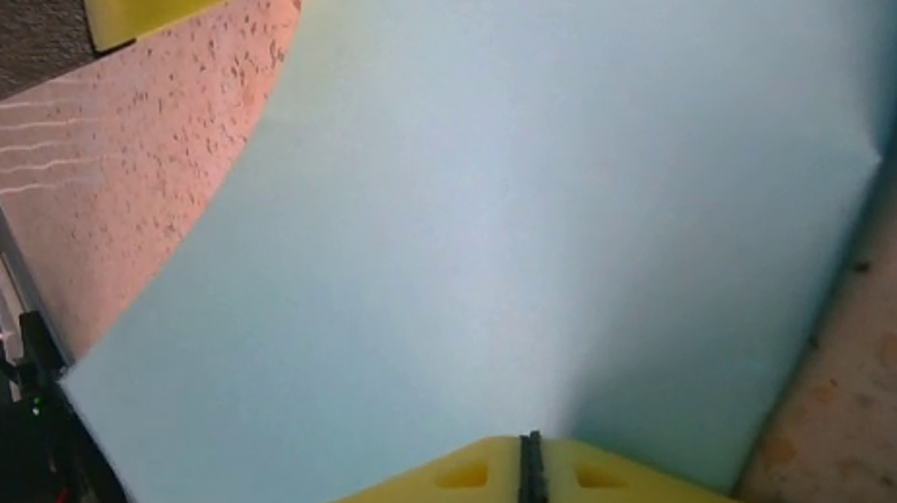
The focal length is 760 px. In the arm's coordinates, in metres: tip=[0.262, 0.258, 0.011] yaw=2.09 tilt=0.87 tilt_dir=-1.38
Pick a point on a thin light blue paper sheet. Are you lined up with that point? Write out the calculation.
Thin light blue paper sheet: pixel (546, 187)
Spot straight below the gripper: (564, 460)
Gap right in the image ~ -0.002 m
Gap up in the image ~ 0.035 m
Image right, in the arm's axes = (cos(yaw), sin(yaw)) = (cos(2.09), sin(2.09)) = (-0.496, 0.868)
Image up, in the arm's axes = (-sin(yaw), cos(yaw)) = (-0.868, -0.496)
Move = gap right * image right + gap up * image up = -0.002 * (-0.496, 0.868) + 0.035 * (-0.868, -0.496) = (-0.029, -0.019) m
Goal = tip + move = (0.262, 0.258) + (-0.029, -0.019) = (0.233, 0.239) m
Length of the move = sqrt((-0.029)**2 + (-0.019)**2) = 0.035 m
Lined up (within 0.02 m)? 0.035 >= 0.02, so no
